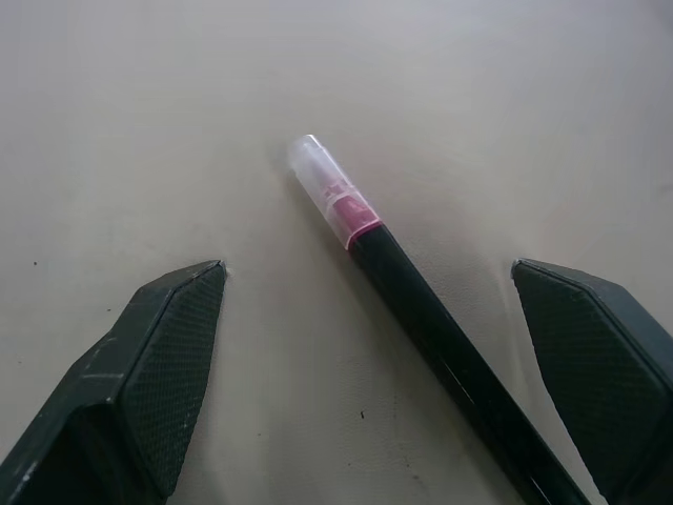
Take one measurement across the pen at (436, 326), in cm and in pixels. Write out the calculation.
True span ~ 1.0 cm
Endpoints: (414, 343), (450, 316)
Span in the image = sqrt((450 - 414)**2 + (343 - 316)**2) = 45 px
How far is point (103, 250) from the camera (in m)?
0.104
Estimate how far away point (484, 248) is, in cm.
10.9
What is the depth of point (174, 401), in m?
0.070
